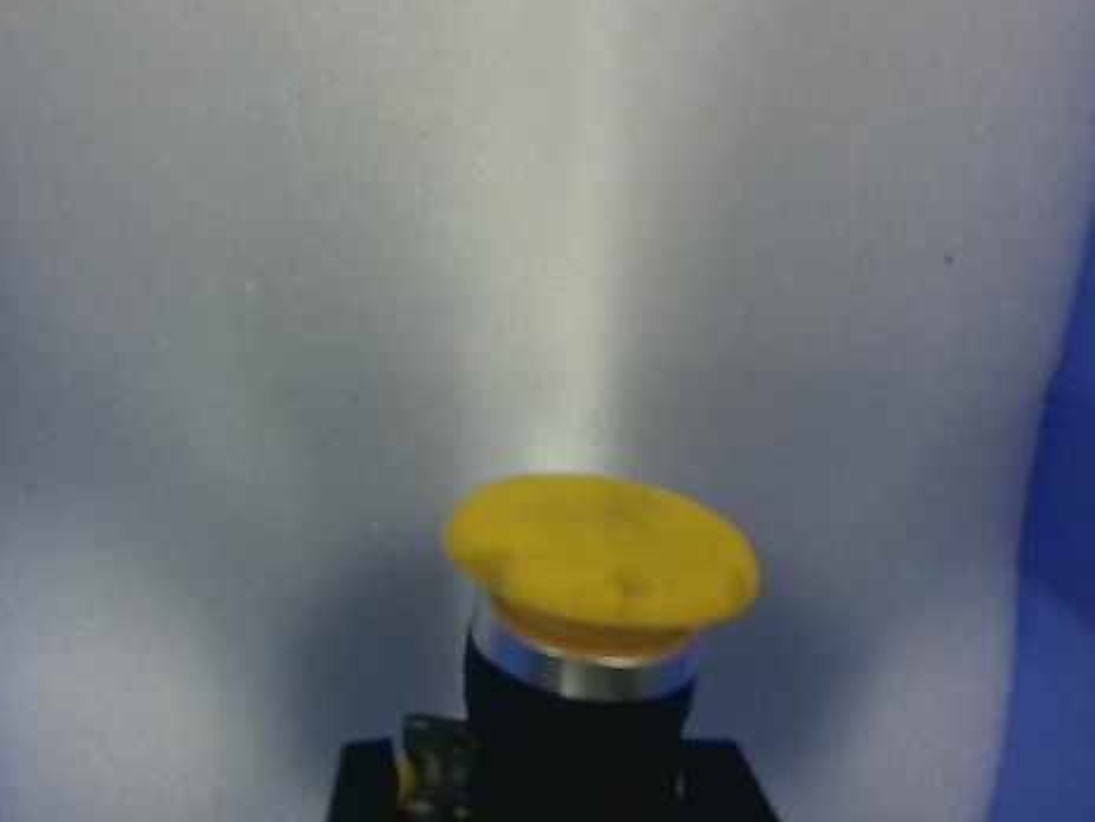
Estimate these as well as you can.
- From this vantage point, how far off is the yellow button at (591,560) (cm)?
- 14.3 cm
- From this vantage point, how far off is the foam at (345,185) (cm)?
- 15.8 cm
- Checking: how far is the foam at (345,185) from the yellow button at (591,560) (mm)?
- 64 mm
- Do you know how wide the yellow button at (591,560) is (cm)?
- 4.0 cm
